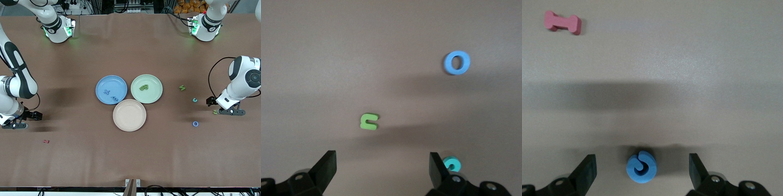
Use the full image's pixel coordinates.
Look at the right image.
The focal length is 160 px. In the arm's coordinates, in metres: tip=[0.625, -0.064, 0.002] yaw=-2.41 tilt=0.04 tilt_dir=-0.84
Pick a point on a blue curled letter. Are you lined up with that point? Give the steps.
Blue curled letter: at (641, 166)
Spot straight below the gripper: (642, 155)
Gap right in the image ≈ -0.002 m
Gap up in the image ≈ -0.013 m
Image right, in the arm's axes = (cos(yaw), sin(yaw)) = (cos(-2.41), sin(-2.41)) = (-0.744, -0.668)
Image up, in the arm's axes = (-sin(yaw), cos(yaw)) = (0.668, -0.744)
Move = gap right * image right + gap up * image up = -0.002 * (-0.744, -0.668) + (-0.013) * (0.668, -0.744) = (-0.007, 0.011) m
Target = tip + move = (0.625, -0.064) + (-0.007, 0.011) = (0.618, -0.053) m
Length of the move = sqrt((-0.007)^2 + 0.011^2) = 0.013 m
Lined up (within 0.02 m)? 0.013 < 0.02, so yes
